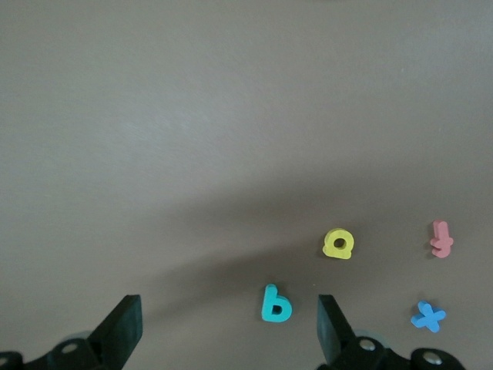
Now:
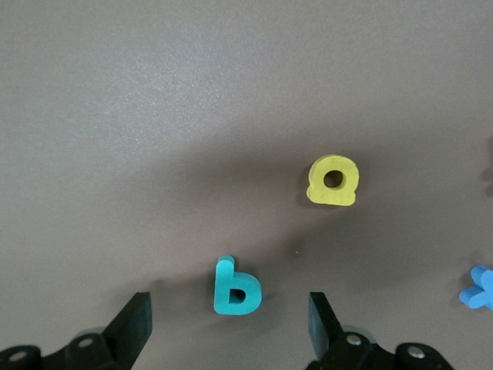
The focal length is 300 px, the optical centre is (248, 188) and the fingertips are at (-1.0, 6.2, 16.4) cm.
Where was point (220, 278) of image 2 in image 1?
[267, 297]
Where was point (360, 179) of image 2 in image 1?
[354, 244]
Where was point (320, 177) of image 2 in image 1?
[331, 241]
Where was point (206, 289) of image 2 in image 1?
[257, 304]
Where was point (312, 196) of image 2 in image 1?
[326, 252]
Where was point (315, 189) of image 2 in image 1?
[328, 248]
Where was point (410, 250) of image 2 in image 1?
[382, 288]
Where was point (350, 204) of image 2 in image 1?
[348, 258]
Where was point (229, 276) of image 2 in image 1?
[273, 297]
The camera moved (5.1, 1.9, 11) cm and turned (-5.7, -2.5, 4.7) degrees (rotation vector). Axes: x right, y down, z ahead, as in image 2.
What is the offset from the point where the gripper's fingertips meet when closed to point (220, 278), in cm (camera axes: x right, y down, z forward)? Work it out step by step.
Same point in image 1: (267, 297)
Lens distortion: small
Corrected for the turn = (267, 297) rotated by (5.7, 2.5, -4.7) degrees = (287, 262)
Disparity in x = 287 - 220 = 67 px
Pixels from centre = 287 - 248 = 39 px
Depth = (focal length * move right - pixels from centre * move ahead) / disparity = (300 * 5.1 - 39 * 11) / 67 = (1530 - 429) / 67 = 1101 / 67 = 16.4 cm
Right of the camera = (x - centre x) * depth / focal length = (220 - 248) * 16.4 / 300 = -1.5 cm
Down from the camera = (y - centre y) * depth / focal length = (278 - 188) * 16.4 / 300 = 4.9 cm
Offset = (right, down, depth) - fingertips = (-1.5, 4.9, 16.4) - (-1.0, 6.2, 16.4) = (-0.5, -1.3, 0.0) cm
Would closing now pinch that exact spot? maybe
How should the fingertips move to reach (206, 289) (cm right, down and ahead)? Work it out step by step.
Same point in image 1: (257, 304)
Lens distortion: small
Corrected for the turn = (257, 304) rotated by (5.7, 2.5, -4.7) degrees = (278, 270)
Disparity in x = 278 - 206 = 72 px
Pixels from centre = 278 - 248 = 30 px
Depth = (focal length * move right - pixels from centre * move ahead) / disparity = (300 * 5.1 - 30 * 11) / 72 = (1530 - 330) / 72 = 1200 / 72 = 16.7 cm
Right of the camera = (x - centre x) * depth / focal length = (206 - 248) * 16.7 / 300 = -2.3 cm
Down from the camera = (y - centre y) * depth / focal length = (289 - 188) * 16.7 / 300 = 5.6 cm
Offset = (right, down, depth) - fingertips = (-2.3, 5.6, 16.7) - (-1.0, 6.2, 16.4) = (-1.3, -0.6, 0.3) cm
Would closing now pinch that exact spot? yes
